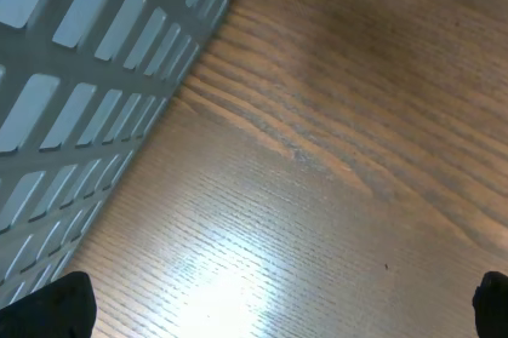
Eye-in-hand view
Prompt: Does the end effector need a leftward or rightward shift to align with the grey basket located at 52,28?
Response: left

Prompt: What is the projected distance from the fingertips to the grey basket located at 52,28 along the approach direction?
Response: 0.036 metres

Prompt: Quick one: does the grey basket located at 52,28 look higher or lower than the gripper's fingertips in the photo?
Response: higher

